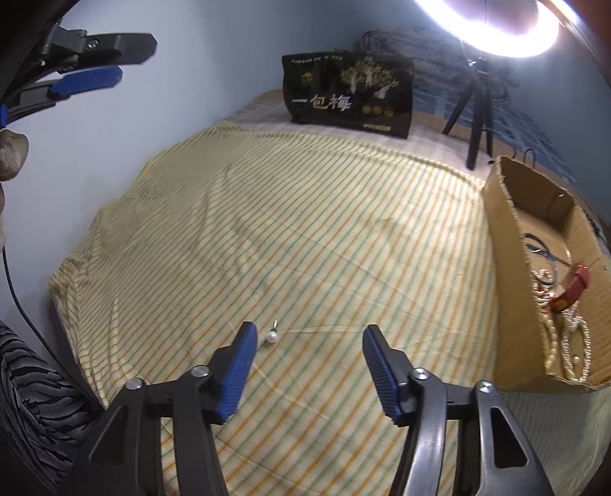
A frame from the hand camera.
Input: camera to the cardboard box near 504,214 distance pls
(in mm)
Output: I'd estimate 159mm.
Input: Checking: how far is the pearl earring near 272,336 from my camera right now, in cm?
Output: That's 17.0cm.
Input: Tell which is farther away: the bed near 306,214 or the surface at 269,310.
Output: I think the bed near 306,214.
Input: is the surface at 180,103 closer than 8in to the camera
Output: No.
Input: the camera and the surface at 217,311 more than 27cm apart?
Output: No.
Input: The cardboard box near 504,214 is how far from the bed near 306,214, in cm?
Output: It comes to 20.5cm.
